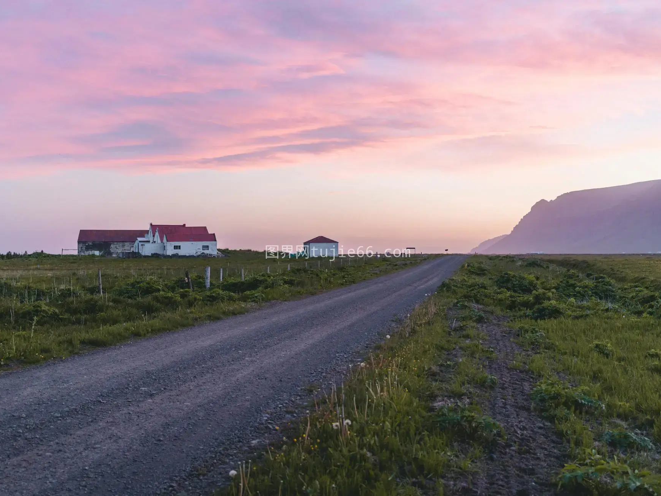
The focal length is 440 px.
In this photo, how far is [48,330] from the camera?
13415 millimetres

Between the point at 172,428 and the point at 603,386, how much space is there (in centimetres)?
768

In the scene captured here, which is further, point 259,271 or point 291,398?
point 259,271

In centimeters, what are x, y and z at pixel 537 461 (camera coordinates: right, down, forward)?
(256, 263, 546)

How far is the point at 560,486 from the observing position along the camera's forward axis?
187 inches

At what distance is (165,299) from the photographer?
57.7 ft

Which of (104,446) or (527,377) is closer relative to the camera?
(104,446)

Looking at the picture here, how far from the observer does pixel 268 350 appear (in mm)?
10995

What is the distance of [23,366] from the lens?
959 centimetres

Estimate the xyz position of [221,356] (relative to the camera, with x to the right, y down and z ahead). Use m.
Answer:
(-2.57, 2.56, 10.46)

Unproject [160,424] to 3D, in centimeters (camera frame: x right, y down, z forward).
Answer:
(-247, 256, 645)

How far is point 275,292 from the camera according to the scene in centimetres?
2188

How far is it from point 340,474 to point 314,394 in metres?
3.10

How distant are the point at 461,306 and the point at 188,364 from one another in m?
12.7

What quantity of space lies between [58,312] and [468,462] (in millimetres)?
14652

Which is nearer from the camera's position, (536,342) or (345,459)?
(345,459)

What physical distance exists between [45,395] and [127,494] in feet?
13.1

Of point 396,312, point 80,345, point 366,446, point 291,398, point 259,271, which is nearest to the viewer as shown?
point 366,446

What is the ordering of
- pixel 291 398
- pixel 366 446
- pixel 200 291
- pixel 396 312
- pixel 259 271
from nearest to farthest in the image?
pixel 366 446 → pixel 291 398 → pixel 396 312 → pixel 200 291 → pixel 259 271

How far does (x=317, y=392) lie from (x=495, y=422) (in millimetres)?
3145

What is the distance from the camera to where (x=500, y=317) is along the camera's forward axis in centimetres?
1709

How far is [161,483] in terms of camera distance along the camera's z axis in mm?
4912

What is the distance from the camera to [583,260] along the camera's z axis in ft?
217
